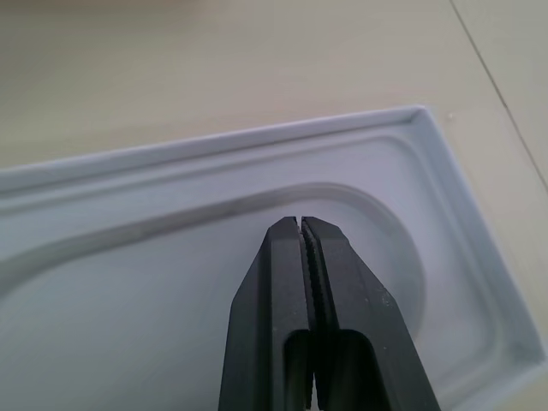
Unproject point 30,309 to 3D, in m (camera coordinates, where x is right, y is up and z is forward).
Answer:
(-0.058, -0.025, 0.081)

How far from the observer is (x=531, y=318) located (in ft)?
0.393

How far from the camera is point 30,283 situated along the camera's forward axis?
0.269 ft

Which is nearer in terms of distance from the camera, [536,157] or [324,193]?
[324,193]

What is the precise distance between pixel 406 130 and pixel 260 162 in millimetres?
67

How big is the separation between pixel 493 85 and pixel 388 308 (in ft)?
0.623

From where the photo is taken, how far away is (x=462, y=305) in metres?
0.117

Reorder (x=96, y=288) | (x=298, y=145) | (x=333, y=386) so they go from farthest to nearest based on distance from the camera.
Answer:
(x=298, y=145) → (x=96, y=288) → (x=333, y=386)

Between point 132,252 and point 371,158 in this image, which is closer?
point 132,252

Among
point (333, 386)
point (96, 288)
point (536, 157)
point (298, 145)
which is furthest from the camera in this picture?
point (536, 157)

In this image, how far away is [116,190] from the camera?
0.093 metres

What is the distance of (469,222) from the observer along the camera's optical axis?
0.127 meters

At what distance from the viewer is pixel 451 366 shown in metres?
0.109

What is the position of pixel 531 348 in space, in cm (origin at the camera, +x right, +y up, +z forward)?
(9.1, -5.0, 11.6)

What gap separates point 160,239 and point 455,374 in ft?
0.336

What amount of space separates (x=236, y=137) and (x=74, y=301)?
0.064 m

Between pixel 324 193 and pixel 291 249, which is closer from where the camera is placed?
pixel 291 249

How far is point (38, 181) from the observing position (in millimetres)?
87

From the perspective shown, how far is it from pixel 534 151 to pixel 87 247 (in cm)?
22.0

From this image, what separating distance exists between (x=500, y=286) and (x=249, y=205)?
98mm

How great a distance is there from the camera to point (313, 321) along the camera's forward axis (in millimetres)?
62

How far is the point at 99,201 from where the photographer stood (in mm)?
91

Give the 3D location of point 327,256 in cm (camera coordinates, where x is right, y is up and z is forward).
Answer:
(1.2, -1.1, 7.1)
